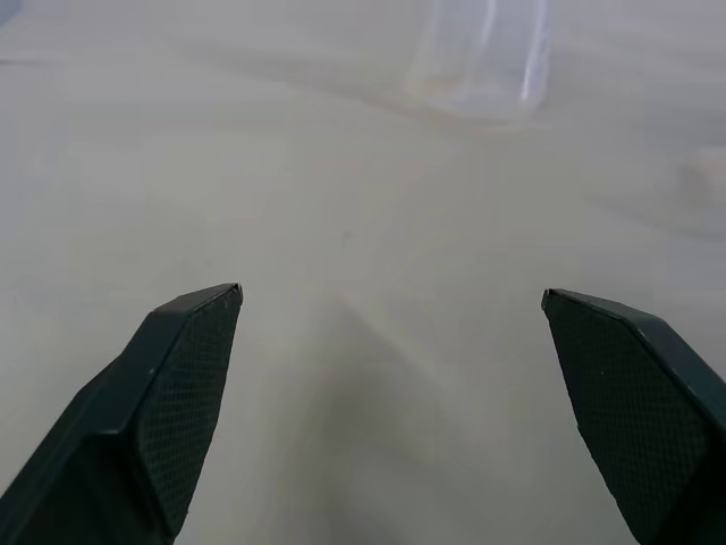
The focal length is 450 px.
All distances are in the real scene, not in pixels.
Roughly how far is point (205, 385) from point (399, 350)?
0.068m

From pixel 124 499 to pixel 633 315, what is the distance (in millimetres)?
81

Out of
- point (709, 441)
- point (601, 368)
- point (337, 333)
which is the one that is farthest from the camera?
point (337, 333)

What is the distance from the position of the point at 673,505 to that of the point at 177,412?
72 millimetres

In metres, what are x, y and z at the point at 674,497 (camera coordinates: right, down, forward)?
(0.043, 0.031, 0.061)

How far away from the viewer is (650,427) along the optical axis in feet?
0.216

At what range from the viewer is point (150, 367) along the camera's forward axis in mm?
62

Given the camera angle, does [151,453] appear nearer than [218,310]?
Yes

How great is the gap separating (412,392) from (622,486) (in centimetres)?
6.0

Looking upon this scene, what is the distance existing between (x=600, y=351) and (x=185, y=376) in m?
0.070

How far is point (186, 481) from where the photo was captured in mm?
69

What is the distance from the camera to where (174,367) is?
6.6cm

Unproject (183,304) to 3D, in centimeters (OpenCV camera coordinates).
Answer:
(-3.1, 0.5, 7.7)

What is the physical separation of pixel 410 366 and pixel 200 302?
0.070m

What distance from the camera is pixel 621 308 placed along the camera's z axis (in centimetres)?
7.7

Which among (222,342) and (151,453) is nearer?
(151,453)

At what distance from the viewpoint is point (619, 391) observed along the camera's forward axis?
0.240 ft

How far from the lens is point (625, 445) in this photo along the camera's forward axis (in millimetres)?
71

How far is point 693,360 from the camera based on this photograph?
0.064 metres

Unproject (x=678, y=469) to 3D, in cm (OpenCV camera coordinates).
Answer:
(4.3, 2.7, 6.1)

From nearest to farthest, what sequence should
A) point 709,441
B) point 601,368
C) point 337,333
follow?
point 709,441
point 601,368
point 337,333

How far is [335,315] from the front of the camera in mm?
141
